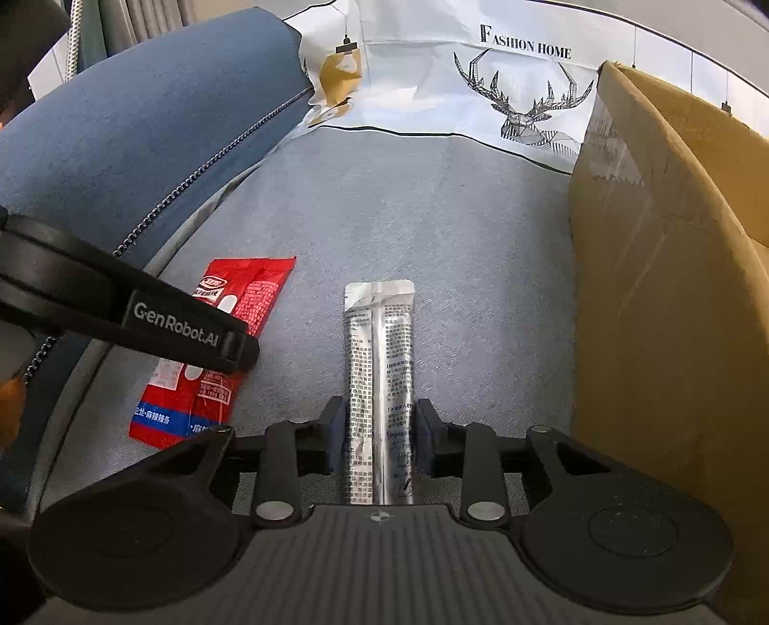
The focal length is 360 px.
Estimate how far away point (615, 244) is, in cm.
15.2
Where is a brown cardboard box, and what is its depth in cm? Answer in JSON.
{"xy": [668, 192], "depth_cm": 9.7}
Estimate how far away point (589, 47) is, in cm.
30.8
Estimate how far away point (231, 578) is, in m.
0.04
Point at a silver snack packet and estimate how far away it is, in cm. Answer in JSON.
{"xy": [378, 309], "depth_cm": 17.7}
